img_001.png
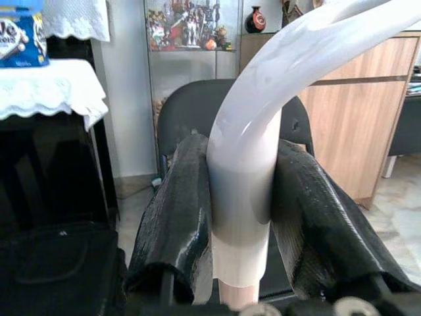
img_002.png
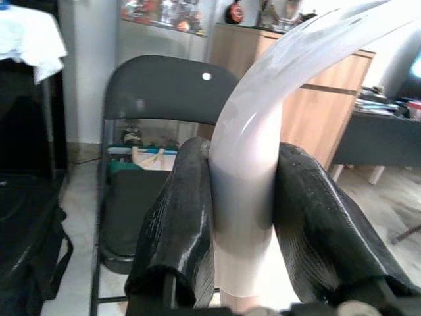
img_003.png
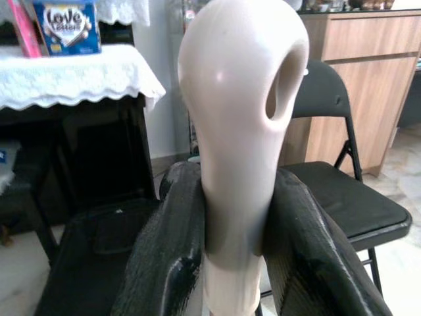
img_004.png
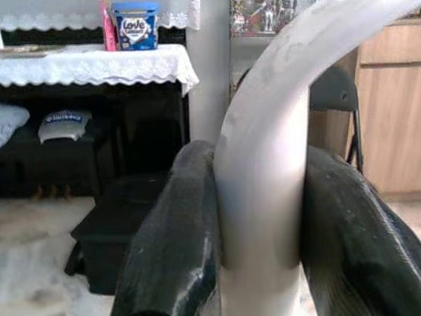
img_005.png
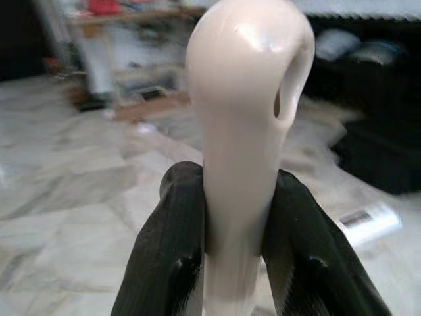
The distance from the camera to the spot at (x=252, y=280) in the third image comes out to 9.0 cm.
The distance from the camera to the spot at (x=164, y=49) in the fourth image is 136.7 cm.
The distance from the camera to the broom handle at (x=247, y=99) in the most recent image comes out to 5.8 cm.
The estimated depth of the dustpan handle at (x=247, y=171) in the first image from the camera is 7.0 cm.
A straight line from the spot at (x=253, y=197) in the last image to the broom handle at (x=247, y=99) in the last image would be 2.6 cm long.
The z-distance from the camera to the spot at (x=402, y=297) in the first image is 6.1 cm.
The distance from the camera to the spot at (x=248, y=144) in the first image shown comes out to 6.7 cm.
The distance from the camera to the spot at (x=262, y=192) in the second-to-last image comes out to 7.3 cm.
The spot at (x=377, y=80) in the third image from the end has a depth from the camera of 119.7 cm.
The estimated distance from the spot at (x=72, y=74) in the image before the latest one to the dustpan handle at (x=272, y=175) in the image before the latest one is 137.3 cm.
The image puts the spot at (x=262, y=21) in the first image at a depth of 131.6 cm.
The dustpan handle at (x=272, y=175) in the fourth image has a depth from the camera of 7.1 cm.
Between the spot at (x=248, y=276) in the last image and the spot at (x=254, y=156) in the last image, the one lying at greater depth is the spot at (x=248, y=276) in the last image.
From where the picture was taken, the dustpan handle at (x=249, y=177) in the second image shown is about 7.2 cm away.
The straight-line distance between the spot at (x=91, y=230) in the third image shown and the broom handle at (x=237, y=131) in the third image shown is 92.5 cm.
